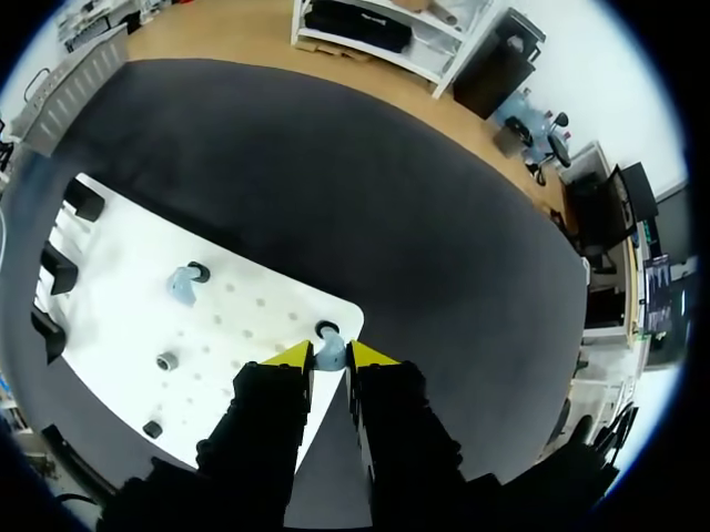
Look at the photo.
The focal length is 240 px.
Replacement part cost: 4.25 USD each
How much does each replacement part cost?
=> Each replacement part costs 4.25 USD.
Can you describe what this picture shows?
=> A fisheye view shows a black gripper with yellow tips over a white board of small parts on a dark grey table, with a cluttered workroom around it.
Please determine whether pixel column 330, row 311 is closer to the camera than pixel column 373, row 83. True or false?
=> true
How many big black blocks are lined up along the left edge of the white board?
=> Three
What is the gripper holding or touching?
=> A small pale blue piece
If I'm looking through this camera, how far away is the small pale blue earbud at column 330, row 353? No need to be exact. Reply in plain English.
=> I'd say 10 cm.
